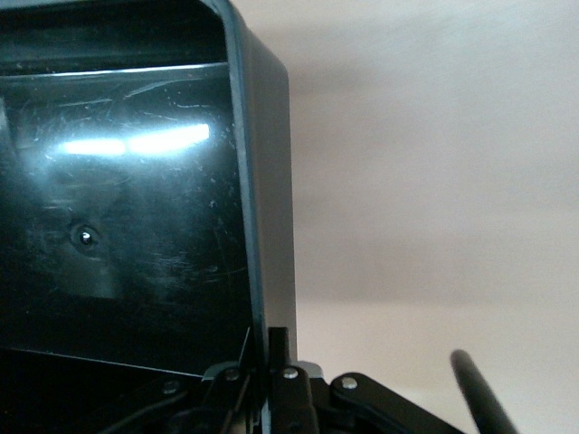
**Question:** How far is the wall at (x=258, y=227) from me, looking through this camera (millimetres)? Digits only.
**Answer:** 113

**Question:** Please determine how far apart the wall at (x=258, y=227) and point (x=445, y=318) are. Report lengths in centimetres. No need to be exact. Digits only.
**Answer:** 32

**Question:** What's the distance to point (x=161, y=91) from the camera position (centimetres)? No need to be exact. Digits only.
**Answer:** 18

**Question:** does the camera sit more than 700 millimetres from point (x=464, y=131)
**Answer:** No.

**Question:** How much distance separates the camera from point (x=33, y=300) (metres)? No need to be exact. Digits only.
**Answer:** 0.24

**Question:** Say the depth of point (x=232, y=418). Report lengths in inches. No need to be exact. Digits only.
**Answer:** 4

